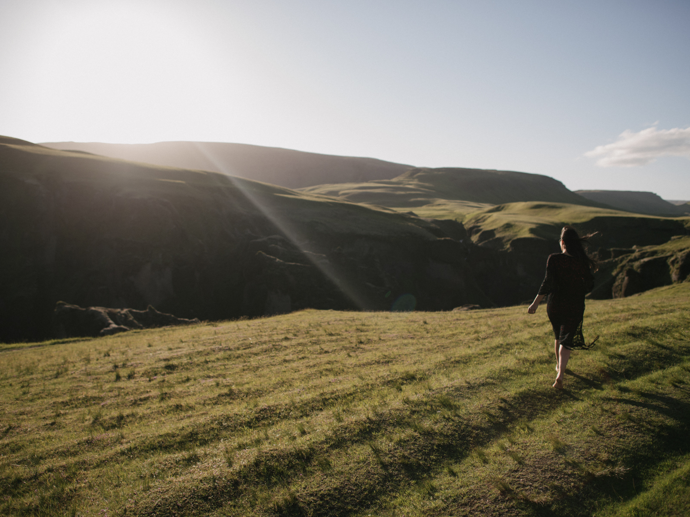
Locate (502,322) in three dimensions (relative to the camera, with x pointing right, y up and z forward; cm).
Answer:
(713, -289, 1605)

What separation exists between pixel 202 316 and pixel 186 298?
368 centimetres

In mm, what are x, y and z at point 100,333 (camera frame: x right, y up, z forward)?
(-15593, -4774, 22744)

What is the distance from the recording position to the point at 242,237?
52651 mm

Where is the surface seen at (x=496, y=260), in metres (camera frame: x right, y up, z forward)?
(29.04, -0.46, 68.14)

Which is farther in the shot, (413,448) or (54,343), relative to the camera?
(54,343)

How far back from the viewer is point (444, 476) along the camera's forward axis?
5704 millimetres

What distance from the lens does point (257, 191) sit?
73157mm

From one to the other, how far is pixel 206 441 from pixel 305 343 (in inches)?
281

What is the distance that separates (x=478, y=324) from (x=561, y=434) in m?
10.0

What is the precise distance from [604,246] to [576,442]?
7769 centimetres

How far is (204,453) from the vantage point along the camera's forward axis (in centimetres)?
668

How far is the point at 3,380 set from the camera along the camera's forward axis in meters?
11.9

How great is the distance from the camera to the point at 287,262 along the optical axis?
47513 millimetres

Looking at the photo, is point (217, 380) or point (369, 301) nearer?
point (217, 380)

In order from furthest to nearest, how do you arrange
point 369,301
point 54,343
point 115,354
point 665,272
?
point 369,301, point 665,272, point 54,343, point 115,354

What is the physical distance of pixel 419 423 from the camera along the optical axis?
7.08 meters

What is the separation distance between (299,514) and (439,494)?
207 centimetres

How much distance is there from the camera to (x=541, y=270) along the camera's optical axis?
201 feet

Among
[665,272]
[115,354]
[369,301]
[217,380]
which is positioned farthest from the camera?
[369,301]

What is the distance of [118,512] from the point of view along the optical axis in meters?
5.27

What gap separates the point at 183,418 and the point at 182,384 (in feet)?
8.49
